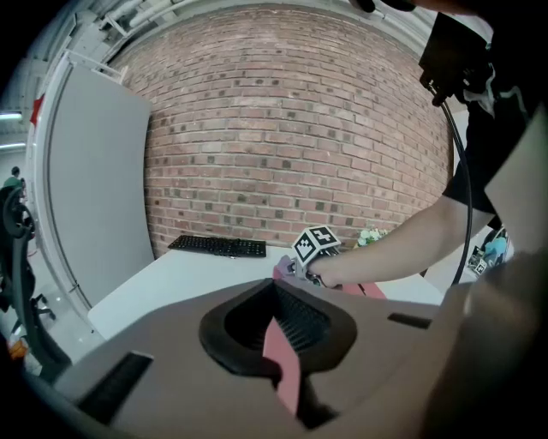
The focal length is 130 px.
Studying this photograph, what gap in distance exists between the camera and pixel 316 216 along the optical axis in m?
0.617

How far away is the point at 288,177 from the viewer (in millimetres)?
574

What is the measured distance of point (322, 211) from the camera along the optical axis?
0.609 meters

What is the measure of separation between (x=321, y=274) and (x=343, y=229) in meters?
0.457

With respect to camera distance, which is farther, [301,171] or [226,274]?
[301,171]

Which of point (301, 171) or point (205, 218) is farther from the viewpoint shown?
point (205, 218)

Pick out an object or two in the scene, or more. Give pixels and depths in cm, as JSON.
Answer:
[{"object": "black keyboard", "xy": [217, 245], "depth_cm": 54.2}, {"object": "brick wall", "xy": [282, 129], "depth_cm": 51.8}]

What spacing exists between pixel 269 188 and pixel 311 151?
0.847ft

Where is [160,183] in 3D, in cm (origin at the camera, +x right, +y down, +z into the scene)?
(-63.7, -18.9, 59.5)

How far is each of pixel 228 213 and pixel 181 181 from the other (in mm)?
311

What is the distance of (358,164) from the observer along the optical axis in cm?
54.1

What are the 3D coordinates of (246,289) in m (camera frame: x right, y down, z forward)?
(-0.019, 0.054, 0.088)

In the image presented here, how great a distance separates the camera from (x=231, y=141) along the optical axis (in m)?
0.539

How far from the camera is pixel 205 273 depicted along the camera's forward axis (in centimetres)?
39.7

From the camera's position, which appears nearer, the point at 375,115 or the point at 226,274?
the point at 226,274

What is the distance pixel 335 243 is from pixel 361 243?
33.4 cm

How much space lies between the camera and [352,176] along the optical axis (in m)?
0.559

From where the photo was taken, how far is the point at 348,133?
1.664 ft
